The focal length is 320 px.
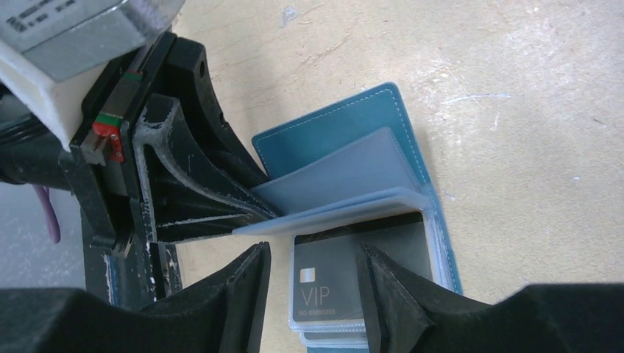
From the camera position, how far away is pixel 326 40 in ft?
0.78

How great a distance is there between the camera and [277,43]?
0.26 metres

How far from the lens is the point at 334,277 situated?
189mm

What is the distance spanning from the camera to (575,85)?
0.16 m

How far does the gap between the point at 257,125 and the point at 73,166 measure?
0.520ft

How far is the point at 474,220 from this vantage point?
0.18 m

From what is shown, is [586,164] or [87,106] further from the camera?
[586,164]

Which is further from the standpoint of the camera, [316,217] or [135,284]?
[135,284]

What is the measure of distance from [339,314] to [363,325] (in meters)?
0.01

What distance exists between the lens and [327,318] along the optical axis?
0.18 m

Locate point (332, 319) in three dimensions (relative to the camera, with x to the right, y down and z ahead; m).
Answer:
(0.009, 0.079, 0.181)

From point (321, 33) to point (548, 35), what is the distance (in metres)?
0.14

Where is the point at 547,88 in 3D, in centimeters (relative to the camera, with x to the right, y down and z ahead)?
(12.1, -4.8, 16.6)

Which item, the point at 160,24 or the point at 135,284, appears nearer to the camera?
the point at 160,24

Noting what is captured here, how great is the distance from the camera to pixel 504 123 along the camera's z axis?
0.571 feet

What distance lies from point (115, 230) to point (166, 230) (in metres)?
0.03

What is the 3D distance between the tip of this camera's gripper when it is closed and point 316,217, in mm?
22

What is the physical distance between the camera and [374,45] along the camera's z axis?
8.58 inches

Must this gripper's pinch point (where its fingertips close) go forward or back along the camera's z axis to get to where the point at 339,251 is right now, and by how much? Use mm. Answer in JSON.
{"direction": "forward", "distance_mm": 47}

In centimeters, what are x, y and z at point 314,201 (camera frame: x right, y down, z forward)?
(-0.2, 1.2, 18.0)

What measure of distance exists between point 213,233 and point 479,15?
0.20 meters

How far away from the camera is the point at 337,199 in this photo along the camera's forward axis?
6.85 inches

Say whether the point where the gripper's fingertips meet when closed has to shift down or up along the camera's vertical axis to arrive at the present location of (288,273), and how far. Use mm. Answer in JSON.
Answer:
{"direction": "down", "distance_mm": 32}

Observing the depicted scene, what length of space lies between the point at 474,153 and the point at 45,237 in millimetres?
510

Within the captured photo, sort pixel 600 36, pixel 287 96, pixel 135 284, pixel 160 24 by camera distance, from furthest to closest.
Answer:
1. pixel 135 284
2. pixel 287 96
3. pixel 600 36
4. pixel 160 24

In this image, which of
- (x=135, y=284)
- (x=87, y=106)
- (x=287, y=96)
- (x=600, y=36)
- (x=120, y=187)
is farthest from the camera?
(x=135, y=284)

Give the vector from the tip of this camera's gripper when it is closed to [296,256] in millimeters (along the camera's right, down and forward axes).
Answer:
(-11, 14, 63)
